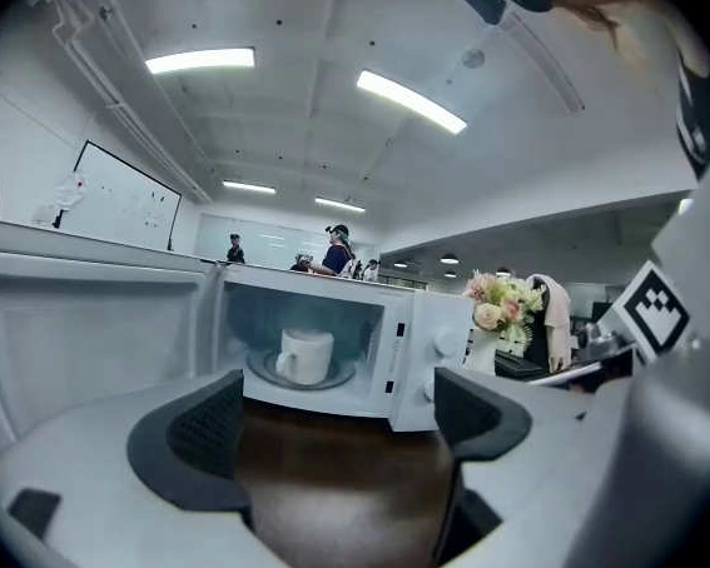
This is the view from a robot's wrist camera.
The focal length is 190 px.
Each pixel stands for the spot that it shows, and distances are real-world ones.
Question: The point at <327, 433> from the point at <360, 449>, distance? Answer in a sentence.
Answer: The point at <327, 433> and the point at <360, 449> are 0.2 feet apart.

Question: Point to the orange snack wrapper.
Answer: I can't see the orange snack wrapper here.

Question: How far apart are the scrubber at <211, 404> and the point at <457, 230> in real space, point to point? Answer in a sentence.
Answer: I can't answer that: there isn't a scrubber in the photo.

Question: Along the viewing direction, how far away is the white cup? Answer in a sentence.
Answer: From the viewpoint of this photo, the white cup is 1.0 feet away.

